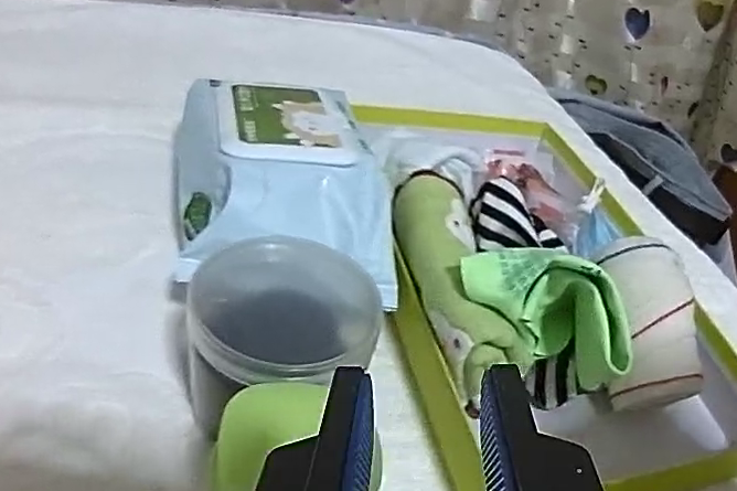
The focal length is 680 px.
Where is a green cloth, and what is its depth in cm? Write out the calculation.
Position in the image: (562, 299)
Edges: (511, 249), (609, 381)
Size in the image = sqrt((609 - 511)^2 + (381 - 249)^2) = 164 px
Physical size ≈ 6.6 cm
Distance from the camera = focal length * physical size / size in the image = 680 * 6.6 / 164 = 27.4 cm
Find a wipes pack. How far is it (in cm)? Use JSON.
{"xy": [267, 160], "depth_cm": 28.5}
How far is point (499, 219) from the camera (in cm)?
32.9
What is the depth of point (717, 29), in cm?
100.6
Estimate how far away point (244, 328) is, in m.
0.221
